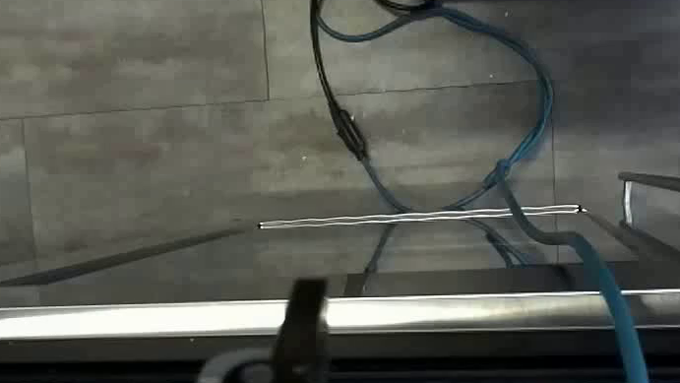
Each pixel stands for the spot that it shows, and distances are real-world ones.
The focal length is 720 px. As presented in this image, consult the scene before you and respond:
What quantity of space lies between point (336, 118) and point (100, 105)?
565mm

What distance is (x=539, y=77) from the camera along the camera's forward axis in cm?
149.9

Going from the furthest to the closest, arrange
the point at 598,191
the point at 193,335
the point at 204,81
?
the point at 204,81 > the point at 598,191 > the point at 193,335

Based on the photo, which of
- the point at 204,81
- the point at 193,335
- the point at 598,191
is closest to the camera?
the point at 193,335

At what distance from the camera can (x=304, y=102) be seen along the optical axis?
161.5cm

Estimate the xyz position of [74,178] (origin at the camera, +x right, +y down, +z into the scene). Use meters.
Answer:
(-0.625, -0.028, 1.753)

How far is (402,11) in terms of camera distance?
1.563 meters

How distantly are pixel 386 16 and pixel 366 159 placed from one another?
31.0 cm

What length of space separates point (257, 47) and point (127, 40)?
313mm

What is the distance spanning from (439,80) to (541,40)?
0.227 meters

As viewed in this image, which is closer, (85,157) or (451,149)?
(451,149)

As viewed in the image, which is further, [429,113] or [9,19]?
[9,19]

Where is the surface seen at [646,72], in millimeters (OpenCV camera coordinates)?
(627, -244, 1460)

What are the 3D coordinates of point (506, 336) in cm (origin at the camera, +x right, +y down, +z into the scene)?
(7.9, 6.9, 33.6)

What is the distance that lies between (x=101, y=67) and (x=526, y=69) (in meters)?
0.966

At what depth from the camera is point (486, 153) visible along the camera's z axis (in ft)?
5.030

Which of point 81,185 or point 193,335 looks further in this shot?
point 81,185

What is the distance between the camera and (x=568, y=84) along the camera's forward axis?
1.496 m

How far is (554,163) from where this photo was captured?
1.501 metres

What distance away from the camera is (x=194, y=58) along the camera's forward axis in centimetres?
167.3

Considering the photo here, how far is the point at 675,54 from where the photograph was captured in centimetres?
144.7

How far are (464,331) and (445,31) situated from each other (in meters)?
1.286

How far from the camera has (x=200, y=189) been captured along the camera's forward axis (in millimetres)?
1679
